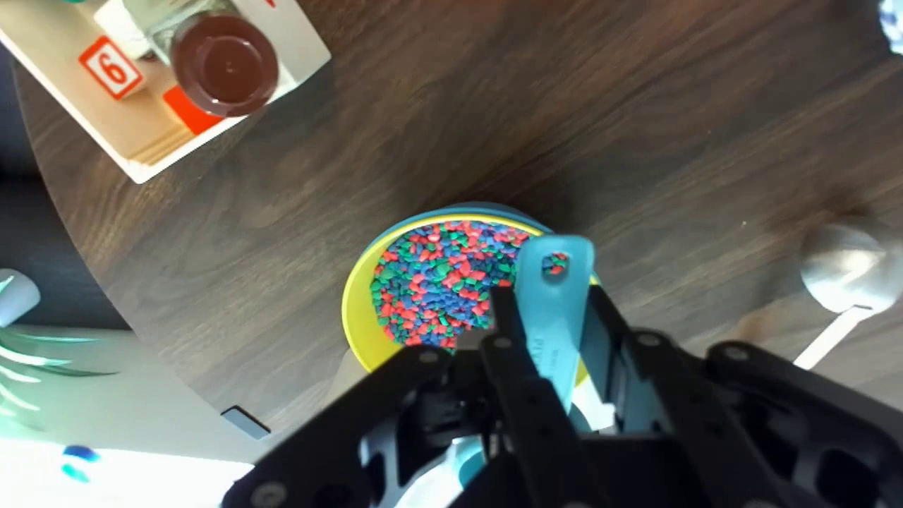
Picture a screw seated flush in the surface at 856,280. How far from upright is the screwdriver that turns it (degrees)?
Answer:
27 deg
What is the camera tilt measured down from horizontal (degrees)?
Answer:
54 deg
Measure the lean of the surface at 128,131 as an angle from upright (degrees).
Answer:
0 deg
